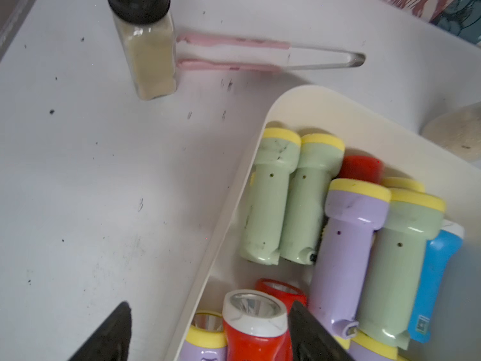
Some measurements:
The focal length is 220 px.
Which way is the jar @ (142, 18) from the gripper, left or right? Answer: In this image, the jar @ (142, 18) sits on the gripper's left.
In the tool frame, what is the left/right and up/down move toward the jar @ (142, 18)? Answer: The sideways and vertical offset from the gripper's axis to the jar @ (142, 18) is 4.6 centimetres left and 11.9 centimetres up.
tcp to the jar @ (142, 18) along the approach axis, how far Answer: The jar @ (142, 18) lies ahead of the gripper tips, along the gripper axis, by 12.3 centimetres.
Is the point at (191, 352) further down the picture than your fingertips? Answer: Yes.
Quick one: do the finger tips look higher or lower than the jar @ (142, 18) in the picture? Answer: In the picture, the finger tips appear lower than the jar @ (142, 18).
